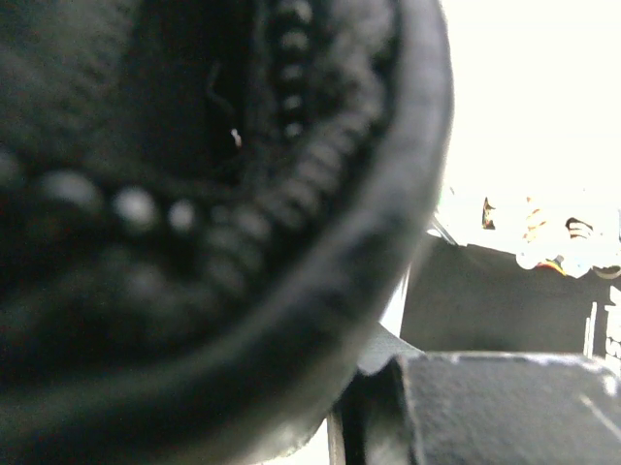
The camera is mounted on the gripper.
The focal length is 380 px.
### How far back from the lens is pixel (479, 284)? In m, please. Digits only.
0.901

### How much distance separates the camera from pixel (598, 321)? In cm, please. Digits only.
80.7

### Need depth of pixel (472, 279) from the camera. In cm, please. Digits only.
90.8

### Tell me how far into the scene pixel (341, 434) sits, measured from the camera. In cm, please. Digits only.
6.5

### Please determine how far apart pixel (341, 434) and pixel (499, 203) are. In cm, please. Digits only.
88.7

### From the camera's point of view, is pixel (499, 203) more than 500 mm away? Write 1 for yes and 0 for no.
1

